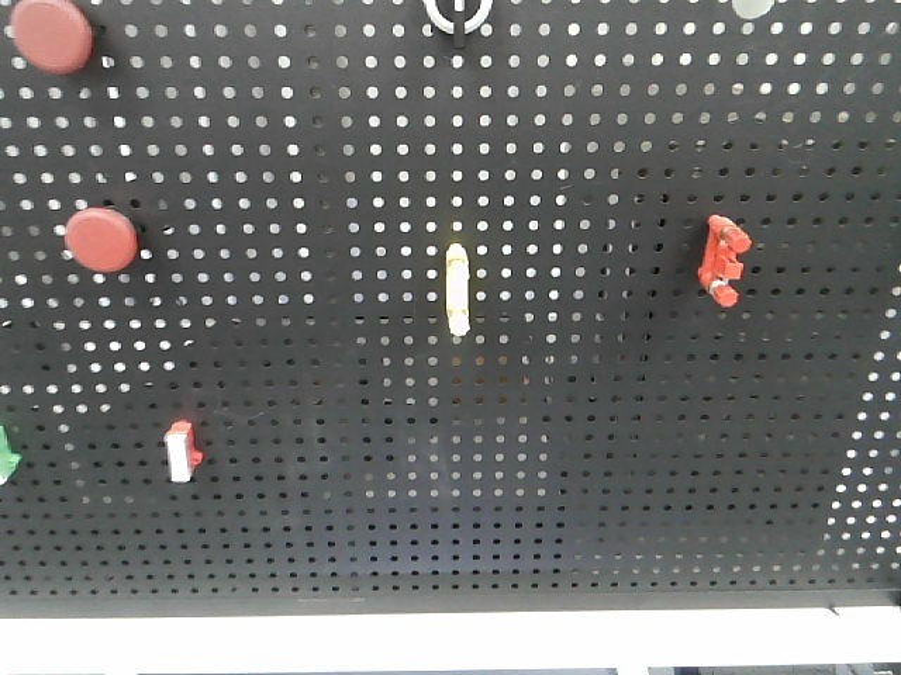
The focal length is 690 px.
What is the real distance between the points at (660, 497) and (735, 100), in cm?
28.4
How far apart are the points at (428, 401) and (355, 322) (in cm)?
7.6
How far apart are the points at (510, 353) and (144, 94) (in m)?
0.269
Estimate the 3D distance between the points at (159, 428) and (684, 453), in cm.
37.5
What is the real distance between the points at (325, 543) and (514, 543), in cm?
14.5
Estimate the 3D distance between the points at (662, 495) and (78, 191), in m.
0.444
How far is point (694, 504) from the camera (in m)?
0.524
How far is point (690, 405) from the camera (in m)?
0.486
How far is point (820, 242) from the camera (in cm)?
43.6
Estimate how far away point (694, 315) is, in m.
0.457
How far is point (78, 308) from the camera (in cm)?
44.0
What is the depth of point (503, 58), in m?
0.384
